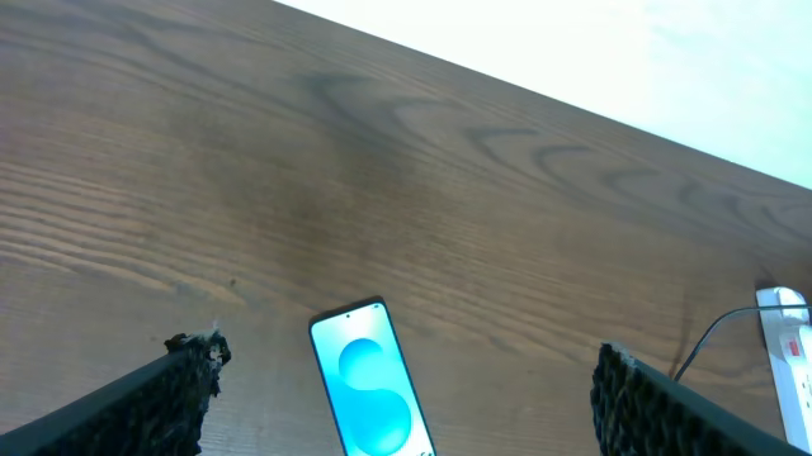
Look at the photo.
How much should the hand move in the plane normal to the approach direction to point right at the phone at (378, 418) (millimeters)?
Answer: 26 millimetres left / 238 millimetres down.
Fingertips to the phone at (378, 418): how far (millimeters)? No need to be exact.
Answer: 300 millimetres.
